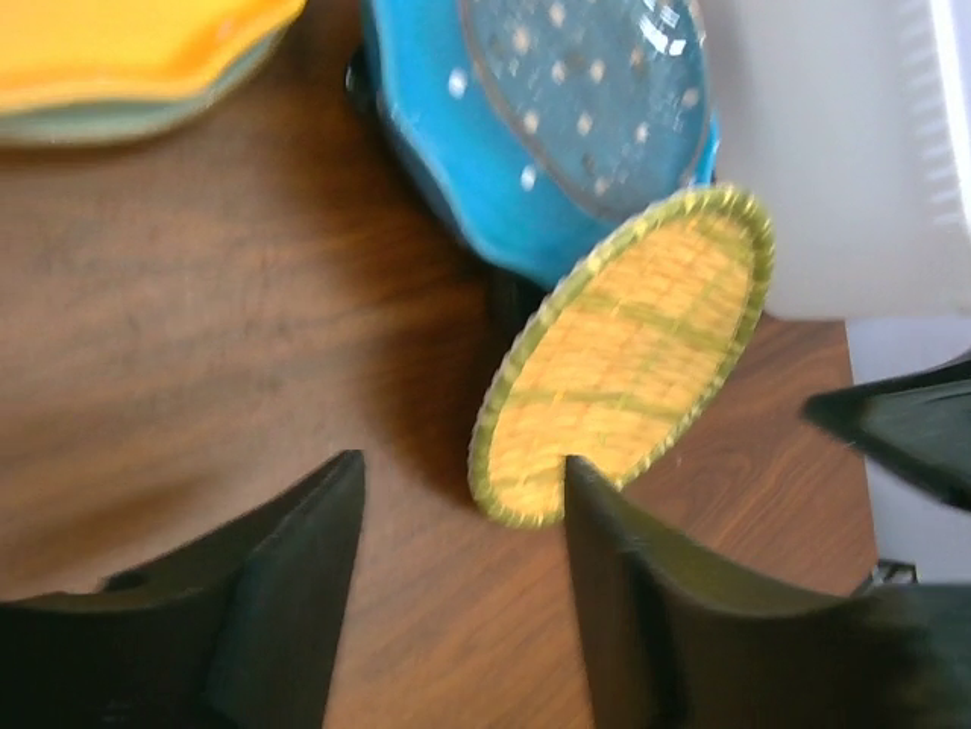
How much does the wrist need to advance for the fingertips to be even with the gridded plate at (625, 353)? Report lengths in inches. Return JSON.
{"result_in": 4.3}

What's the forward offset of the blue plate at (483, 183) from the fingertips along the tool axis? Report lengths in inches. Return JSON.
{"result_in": 4.7}

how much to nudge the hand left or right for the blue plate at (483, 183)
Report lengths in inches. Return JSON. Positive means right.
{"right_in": 0.2}

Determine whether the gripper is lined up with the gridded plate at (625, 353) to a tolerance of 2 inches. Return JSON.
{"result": false}

